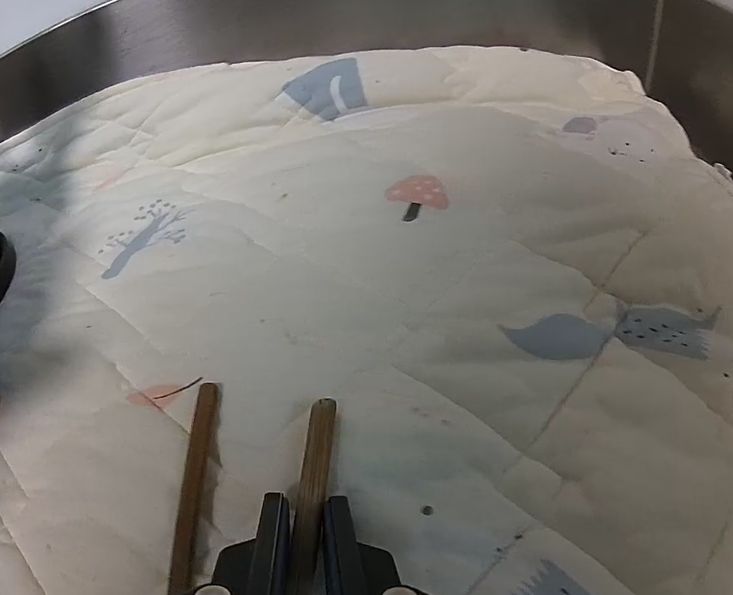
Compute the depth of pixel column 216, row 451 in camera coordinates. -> 13.4 centimetres.
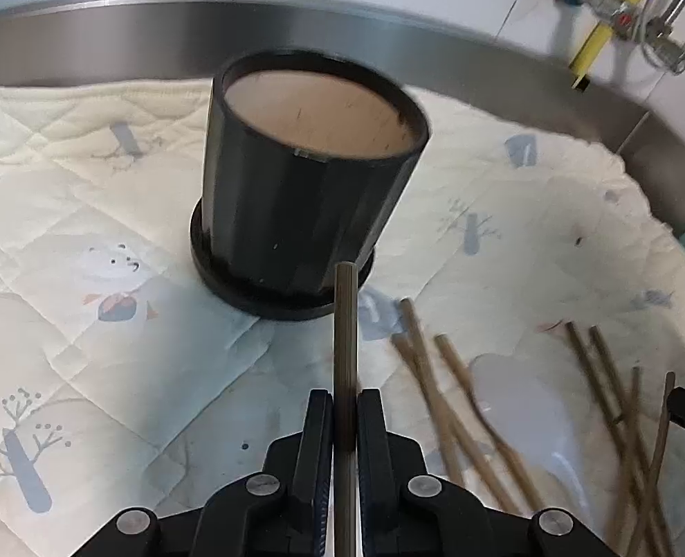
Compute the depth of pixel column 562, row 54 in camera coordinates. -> 37.5 centimetres.
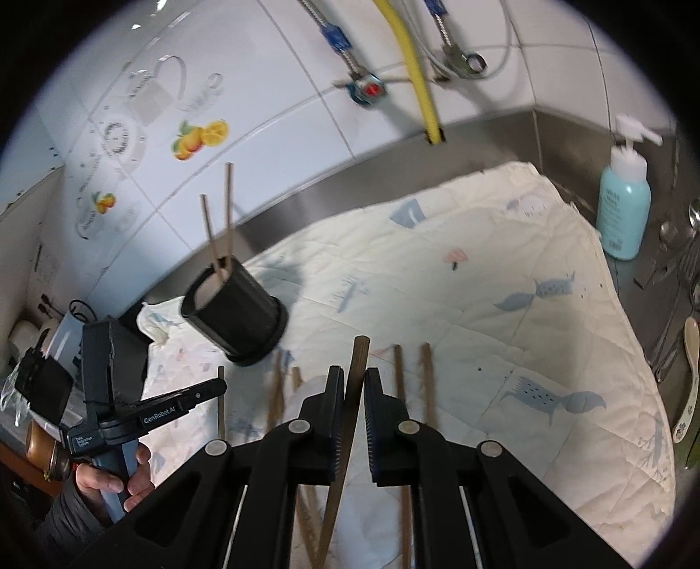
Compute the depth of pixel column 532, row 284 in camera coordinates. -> 22.2 centimetres.
